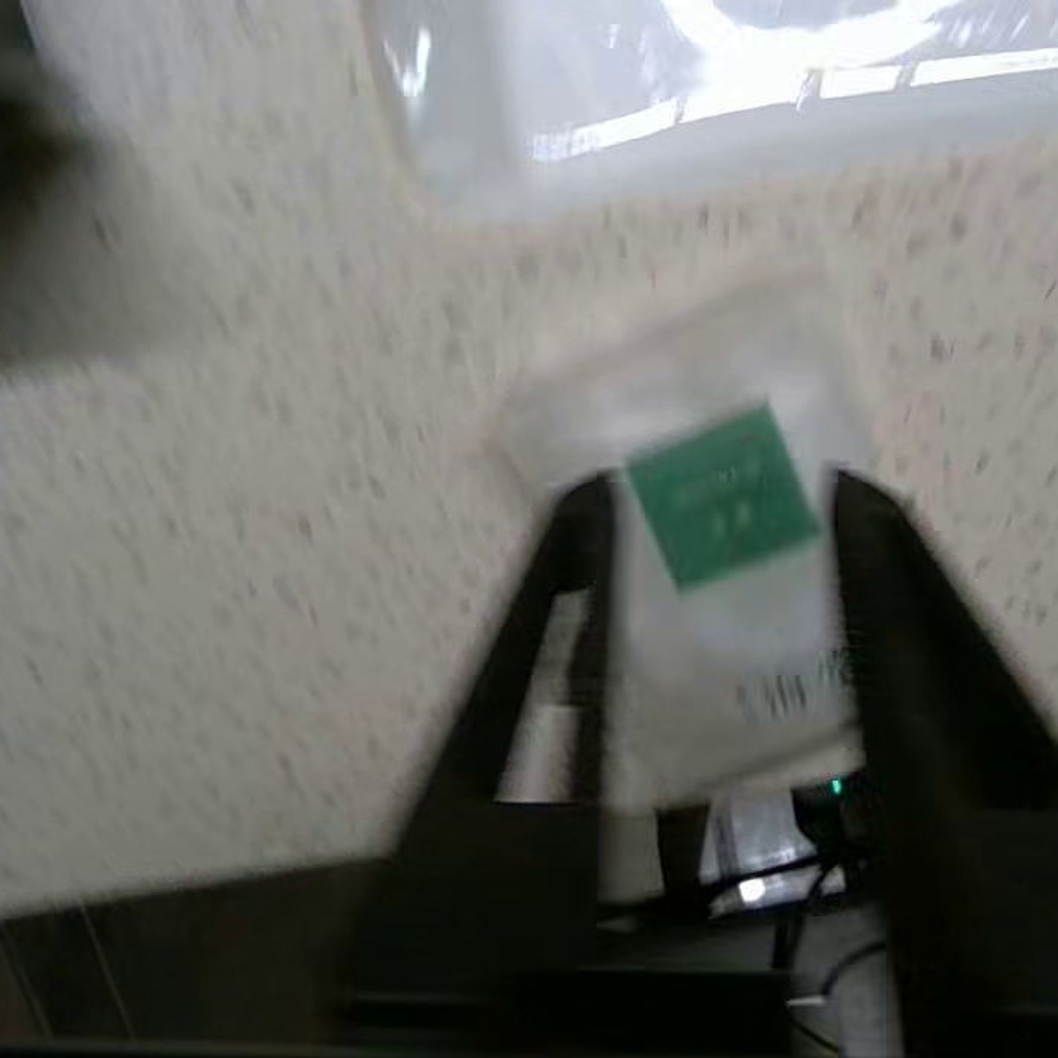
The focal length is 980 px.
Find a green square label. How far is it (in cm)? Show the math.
Pixel: (715, 484)
Endpoints: (651, 528), (793, 469)
Size in pixels = sqrt((793 - 651)**2 + (528 - 469)**2) = 154 px
True size ~ 2.9 cm
Distance = focal length * true size / size in pixels = 980 * 2.9 / 154 = 18.5 cm
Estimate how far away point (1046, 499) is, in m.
0.202
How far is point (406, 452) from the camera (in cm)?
19.2
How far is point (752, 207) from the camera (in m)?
0.181
